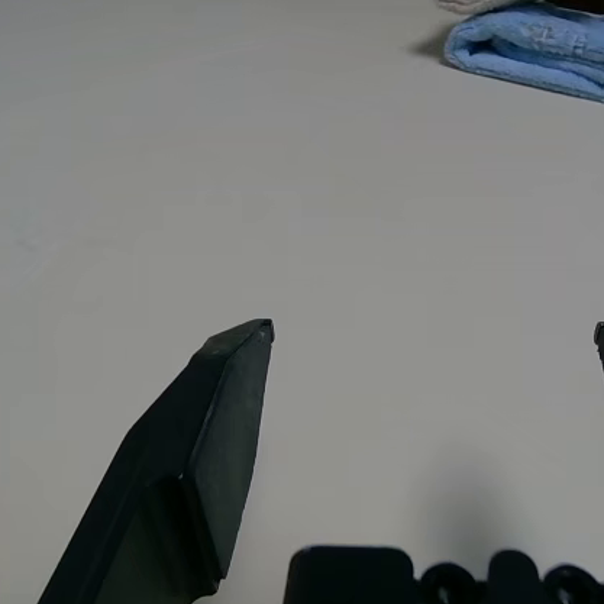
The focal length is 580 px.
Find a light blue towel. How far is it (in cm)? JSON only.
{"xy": [572, 52], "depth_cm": 49.9}
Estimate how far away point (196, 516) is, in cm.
7.8
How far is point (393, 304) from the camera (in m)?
0.274
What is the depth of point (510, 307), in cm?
27.8
